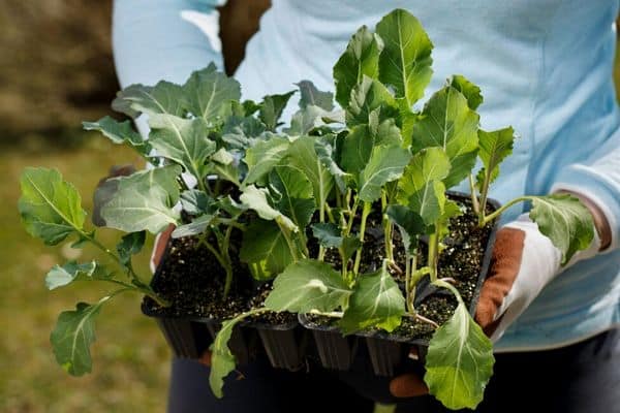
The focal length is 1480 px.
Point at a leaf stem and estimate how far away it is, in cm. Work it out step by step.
Pixel: (362, 232)
Endpoints: (355, 275), (367, 202)
Apparent size = √((367 - 355)² + (275 - 202)²) = 74 px
Actual size ≈ 6.4 cm
Depth = focal length · actual size / apparent size = 1480 · 6.4 / 74 = 128.0 cm
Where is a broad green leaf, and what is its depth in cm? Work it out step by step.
Pixel: (459, 361)
Endpoints: (456, 409), (462, 303)
Apparent size = √((462 - 456)² + (409 - 303)²) = 106 px
Actual size ≈ 8.6 cm
Depth = focal length · actual size / apparent size = 1480 · 8.6 / 106 = 120.1 cm
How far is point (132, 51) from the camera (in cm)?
158.1
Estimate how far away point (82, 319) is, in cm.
129.8
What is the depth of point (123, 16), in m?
1.623
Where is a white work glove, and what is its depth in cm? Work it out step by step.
Pixel: (520, 273)
Endpoints: (481, 324), (594, 229)
Apparent size = √((594 - 481)² + (324 - 229)²) = 148 px
Actual size ≈ 13.4 cm
Depth = focal length · actual size / apparent size = 1480 · 13.4 / 148 = 134.0 cm
